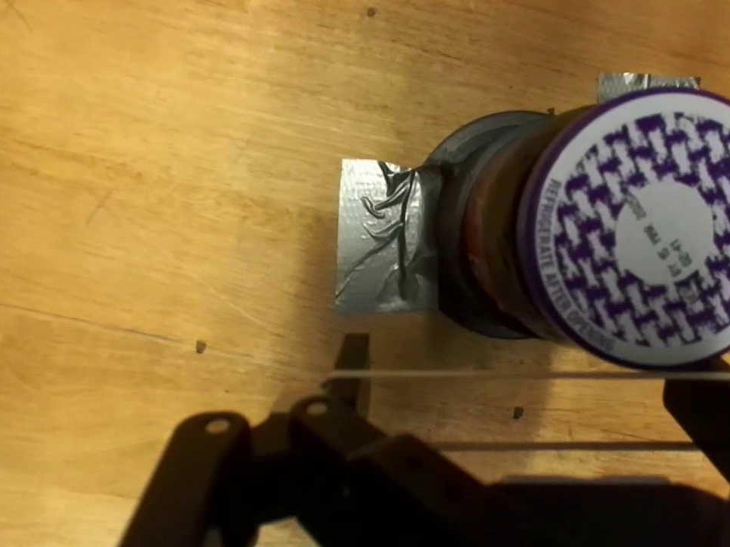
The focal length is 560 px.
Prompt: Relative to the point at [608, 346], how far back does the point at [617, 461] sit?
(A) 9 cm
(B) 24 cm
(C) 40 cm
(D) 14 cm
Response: D

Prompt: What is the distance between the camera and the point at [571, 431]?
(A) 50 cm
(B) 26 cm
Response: B

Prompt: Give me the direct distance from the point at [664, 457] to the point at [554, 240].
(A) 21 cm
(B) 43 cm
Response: A

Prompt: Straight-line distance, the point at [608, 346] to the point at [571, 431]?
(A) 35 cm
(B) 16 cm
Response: B

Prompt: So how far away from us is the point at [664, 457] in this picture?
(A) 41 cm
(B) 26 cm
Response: B

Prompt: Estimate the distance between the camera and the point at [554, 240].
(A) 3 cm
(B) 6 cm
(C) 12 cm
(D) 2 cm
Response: C

